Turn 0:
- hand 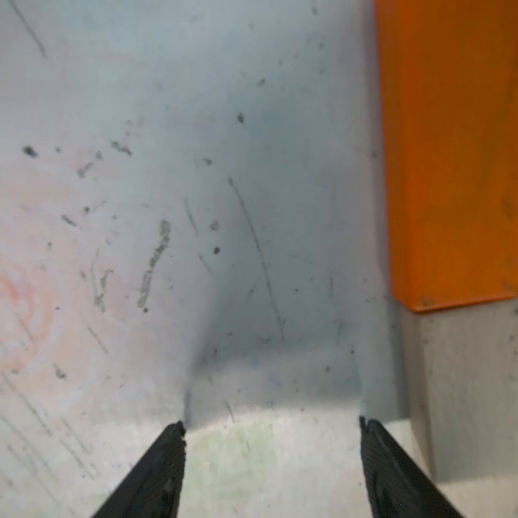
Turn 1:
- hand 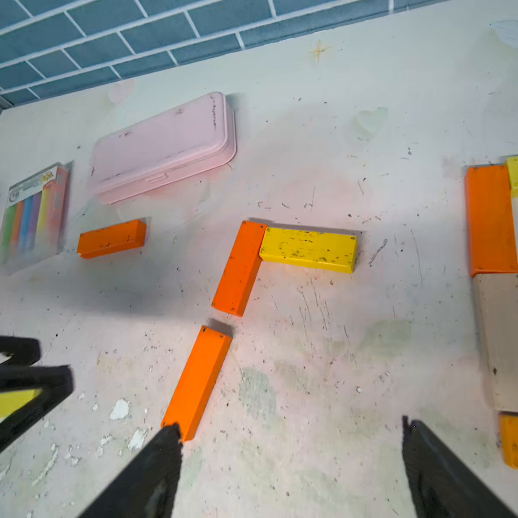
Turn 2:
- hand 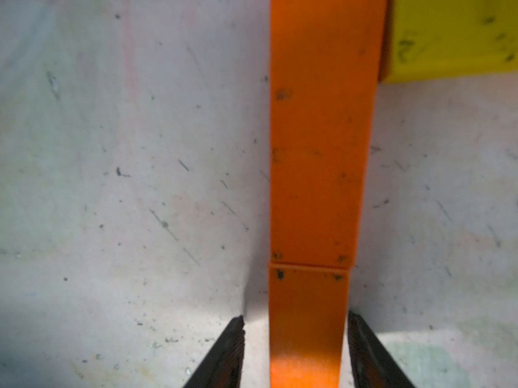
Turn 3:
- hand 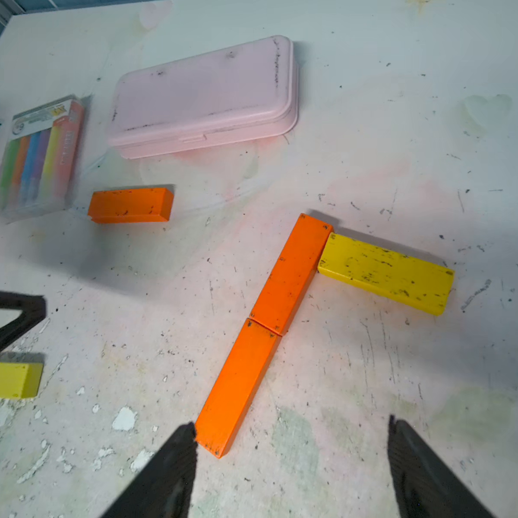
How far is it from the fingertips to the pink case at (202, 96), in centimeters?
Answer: Looks like 28.4 centimeters.
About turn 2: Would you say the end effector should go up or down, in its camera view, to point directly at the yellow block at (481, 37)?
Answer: Go up.
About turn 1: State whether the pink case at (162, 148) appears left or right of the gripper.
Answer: Left, judging by the image.
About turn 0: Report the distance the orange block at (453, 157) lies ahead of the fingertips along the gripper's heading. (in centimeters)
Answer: 1.1 centimeters forward.
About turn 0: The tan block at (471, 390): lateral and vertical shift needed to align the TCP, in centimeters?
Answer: Move 5.7 centimeters right and 2.3 centimeters up to align with the tan block at (471, 390).
